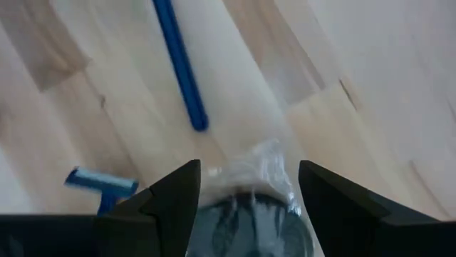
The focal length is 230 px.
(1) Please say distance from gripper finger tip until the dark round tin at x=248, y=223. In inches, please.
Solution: 2
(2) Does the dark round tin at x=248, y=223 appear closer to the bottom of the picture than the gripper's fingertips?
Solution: yes
